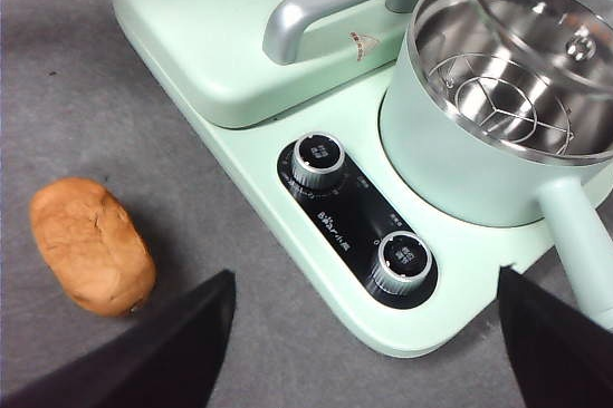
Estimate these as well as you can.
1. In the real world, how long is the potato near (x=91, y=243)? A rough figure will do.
9 centimeters
